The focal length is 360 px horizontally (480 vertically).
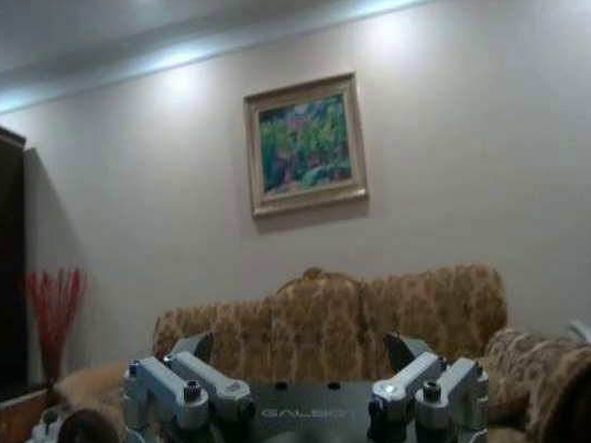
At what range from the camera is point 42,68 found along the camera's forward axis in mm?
2827

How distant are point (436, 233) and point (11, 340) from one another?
307.8cm

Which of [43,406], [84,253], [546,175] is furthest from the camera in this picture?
[84,253]

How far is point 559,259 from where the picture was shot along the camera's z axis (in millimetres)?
2269

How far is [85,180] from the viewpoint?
8.952ft

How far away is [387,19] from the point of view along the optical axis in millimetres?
2567

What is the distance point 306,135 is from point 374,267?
0.832 meters

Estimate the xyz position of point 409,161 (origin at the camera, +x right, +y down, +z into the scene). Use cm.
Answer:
(76.7, -30.6, 244.6)

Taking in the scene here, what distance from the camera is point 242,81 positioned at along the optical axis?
8.672 feet

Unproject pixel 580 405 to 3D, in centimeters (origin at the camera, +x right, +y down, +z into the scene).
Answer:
(101.6, 49.2, 130.8)

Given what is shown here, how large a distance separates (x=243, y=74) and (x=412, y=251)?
1.530 meters

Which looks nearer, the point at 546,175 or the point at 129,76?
the point at 546,175

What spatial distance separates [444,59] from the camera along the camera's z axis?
248.5cm

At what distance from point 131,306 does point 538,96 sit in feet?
9.825

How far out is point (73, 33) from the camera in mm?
2625

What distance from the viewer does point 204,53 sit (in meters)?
2.705

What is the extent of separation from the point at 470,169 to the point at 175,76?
7.145 feet

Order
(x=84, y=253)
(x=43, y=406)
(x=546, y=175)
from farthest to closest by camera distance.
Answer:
(x=84, y=253)
(x=546, y=175)
(x=43, y=406)

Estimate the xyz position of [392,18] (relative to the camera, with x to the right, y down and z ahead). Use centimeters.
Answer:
(68.2, -108.2, 256.3)

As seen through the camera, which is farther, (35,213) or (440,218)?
(35,213)

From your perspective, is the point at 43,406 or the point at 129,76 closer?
the point at 43,406

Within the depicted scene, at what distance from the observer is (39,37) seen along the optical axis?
260.0 centimetres

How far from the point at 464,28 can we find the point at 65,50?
118.06 inches
